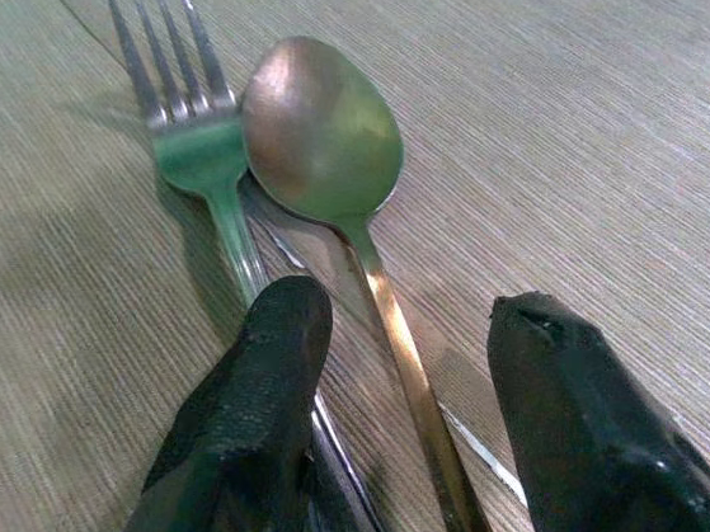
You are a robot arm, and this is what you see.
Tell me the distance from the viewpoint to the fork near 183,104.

Measured from the camera, the fork near 183,104 is 148 mm away.

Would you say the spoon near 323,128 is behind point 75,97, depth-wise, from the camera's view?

No

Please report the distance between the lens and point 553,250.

Point 553,250 sits 136 mm from the camera.

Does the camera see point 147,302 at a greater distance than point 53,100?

No

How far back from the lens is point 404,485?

The camera sees point 404,485 at a depth of 106 mm.

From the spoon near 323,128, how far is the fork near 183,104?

The real-world distance between the spoon near 323,128 and the fork near 183,104 is approximately 42 mm.

